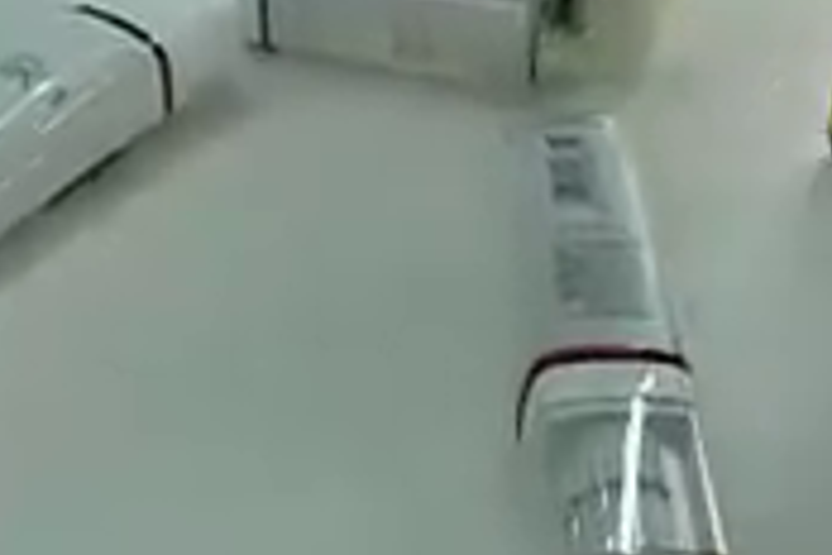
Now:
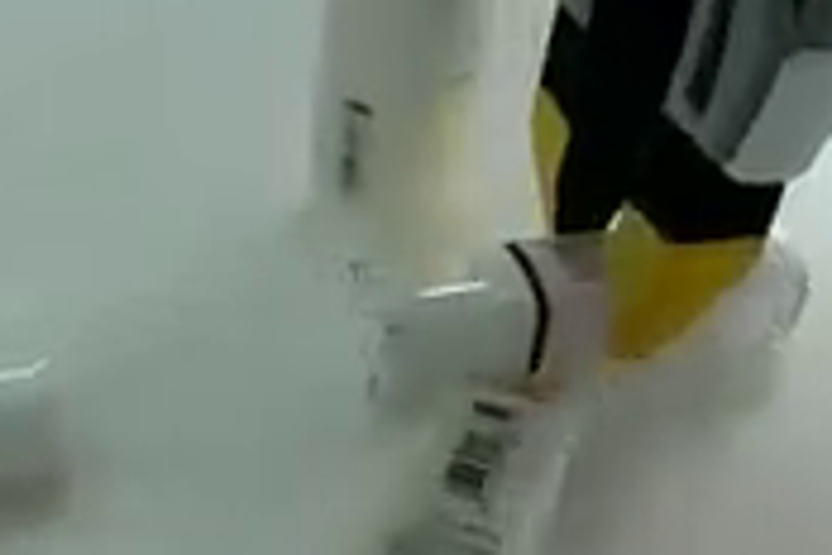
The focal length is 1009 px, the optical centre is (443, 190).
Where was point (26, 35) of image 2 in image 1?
out of view
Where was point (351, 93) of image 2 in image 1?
out of view
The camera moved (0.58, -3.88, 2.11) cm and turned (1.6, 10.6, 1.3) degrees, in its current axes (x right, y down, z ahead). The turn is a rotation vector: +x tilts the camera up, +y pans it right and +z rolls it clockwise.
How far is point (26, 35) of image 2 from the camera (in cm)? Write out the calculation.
Same point in image 1: out of view, so can't triangulate
Estimated depth: about 36.0 cm
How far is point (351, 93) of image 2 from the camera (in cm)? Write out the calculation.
Same point in image 1: out of view, so can't triangulate
Estimated depth: about 26.0 cm
